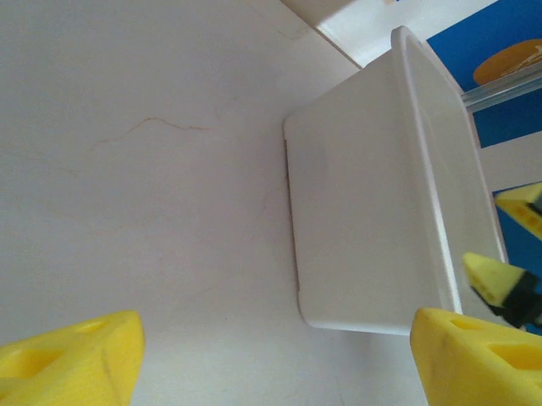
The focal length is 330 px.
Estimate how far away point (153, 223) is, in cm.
28.2
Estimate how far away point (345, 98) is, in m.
0.369
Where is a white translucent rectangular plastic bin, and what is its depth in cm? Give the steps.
Pixel: (392, 203)
Edges: (382, 56), (406, 333)
Apparent span = sqrt((406 - 382)^2 + (333 - 56)^2) = 278 px
Real span ≈ 26.9 cm
Distance from the camera = focal length * real span / apparent span = 330 * 26.9 / 278 = 31.9 cm
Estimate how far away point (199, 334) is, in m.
0.288
